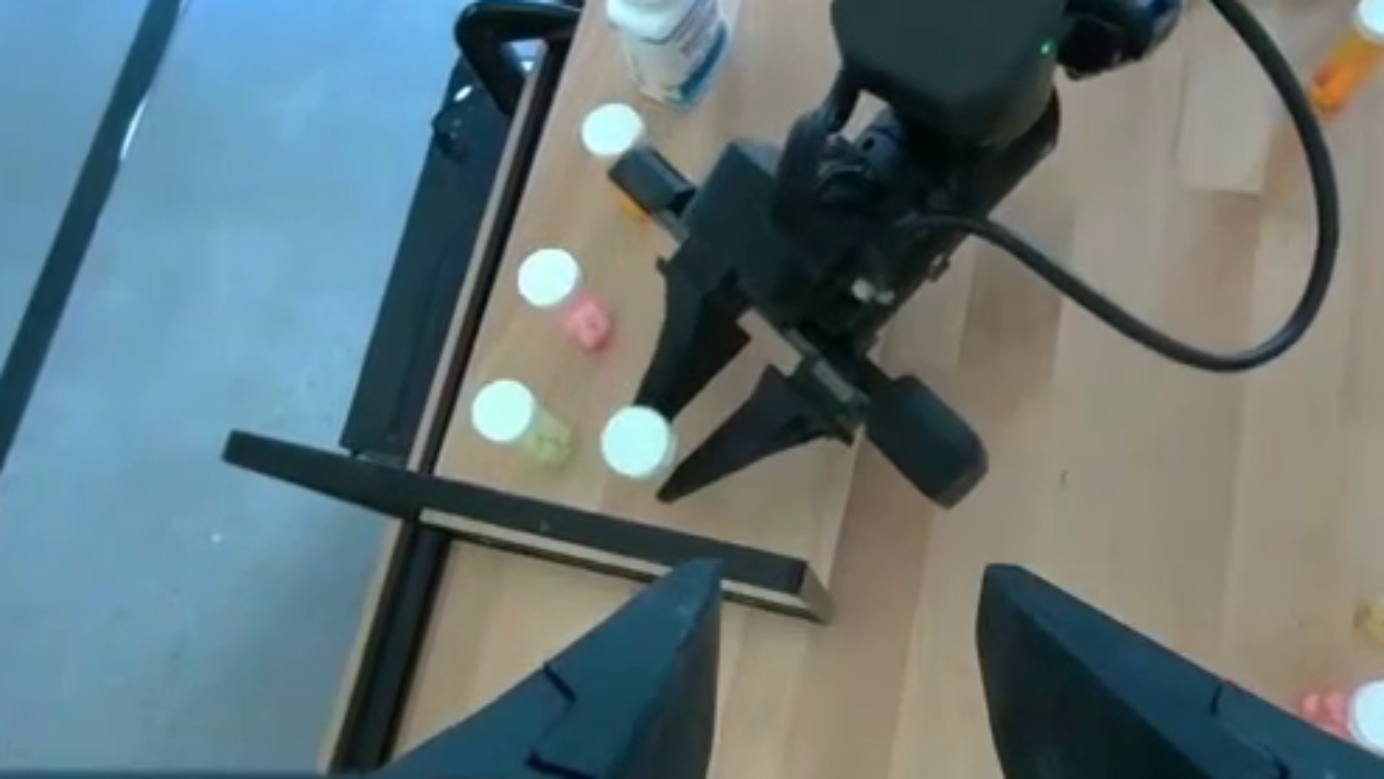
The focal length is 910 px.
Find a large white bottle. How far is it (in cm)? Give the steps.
Pixel: (668, 21)
Edge pixels: (617, 30), (717, 5)
Size in pixels = √((717 - 617)² + (30 - 5)²) = 103 px
Physical size ≈ 4.9 cm
Distance = focal length · physical size / size in pixels = 910 · 4.9 / 103 = 43.3 cm
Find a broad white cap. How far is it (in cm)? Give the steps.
Pixel: (637, 435)
Edge pixels: (603, 442), (673, 442)
Size in pixels = 673 - 603 = 70 px
Physical size ≈ 2.7 cm
Distance = focal length · physical size / size in pixels = 910 · 2.7 / 70 = 35.1 cm
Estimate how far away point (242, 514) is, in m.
1.332
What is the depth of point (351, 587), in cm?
128.4
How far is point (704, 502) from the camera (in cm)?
41.9
